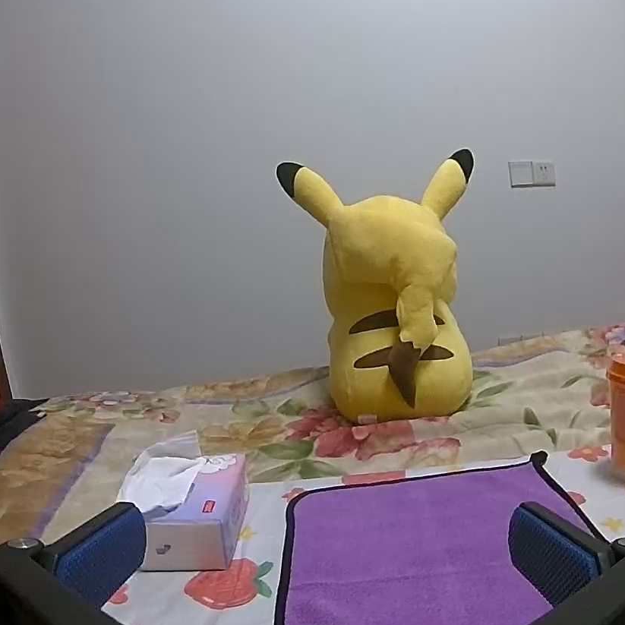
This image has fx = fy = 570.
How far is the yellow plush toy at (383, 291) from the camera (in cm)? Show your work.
True span ≈ 35.2 cm
Edges: (377, 196), (393, 418)
Apparent span = √((393 − 377)² + (418 − 196)²) = 223 px
Depth = focal length × true span / apparent span = 570 × 35.2 / 223 = 90.0 cm
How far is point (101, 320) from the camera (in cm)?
186.1
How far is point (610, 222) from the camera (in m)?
1.825
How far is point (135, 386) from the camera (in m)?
1.924
